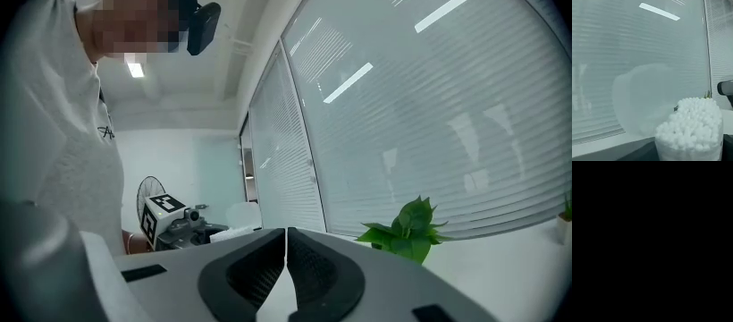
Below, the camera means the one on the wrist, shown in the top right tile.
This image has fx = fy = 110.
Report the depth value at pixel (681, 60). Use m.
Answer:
0.689 m
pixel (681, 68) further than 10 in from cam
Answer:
yep
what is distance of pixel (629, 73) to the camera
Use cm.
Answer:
53.6 cm
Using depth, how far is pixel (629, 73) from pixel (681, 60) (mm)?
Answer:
344 mm
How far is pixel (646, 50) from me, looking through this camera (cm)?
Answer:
57.8 cm
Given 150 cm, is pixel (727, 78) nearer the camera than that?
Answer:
yep
